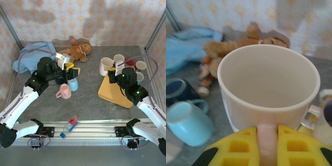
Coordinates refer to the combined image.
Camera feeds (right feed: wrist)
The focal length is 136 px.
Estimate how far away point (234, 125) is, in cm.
11.0
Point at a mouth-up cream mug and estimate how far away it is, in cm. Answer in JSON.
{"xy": [267, 86], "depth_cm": 15.8}
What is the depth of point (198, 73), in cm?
54.8
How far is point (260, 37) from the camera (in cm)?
61.6
